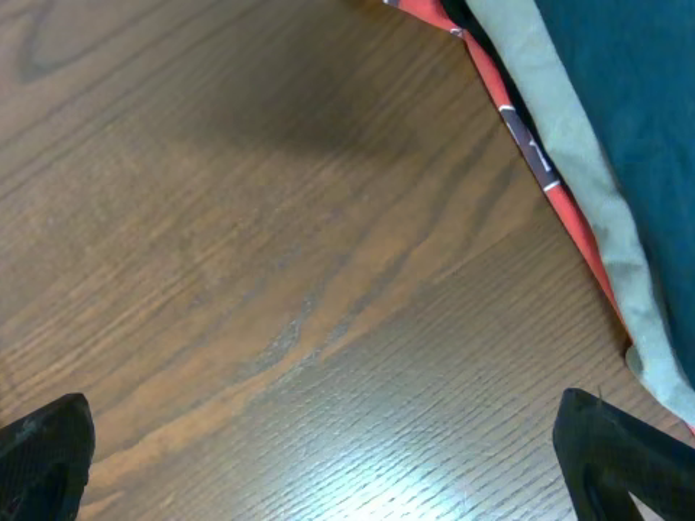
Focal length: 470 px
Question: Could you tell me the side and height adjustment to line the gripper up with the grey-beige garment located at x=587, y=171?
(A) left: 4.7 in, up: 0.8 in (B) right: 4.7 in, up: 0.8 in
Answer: B

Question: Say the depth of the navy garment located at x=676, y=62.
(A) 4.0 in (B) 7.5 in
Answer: B

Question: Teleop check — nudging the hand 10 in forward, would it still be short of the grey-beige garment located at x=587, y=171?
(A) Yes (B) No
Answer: B

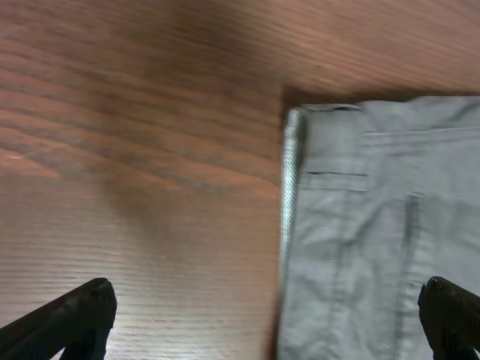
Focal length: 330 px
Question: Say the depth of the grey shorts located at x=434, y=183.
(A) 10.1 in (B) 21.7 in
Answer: A

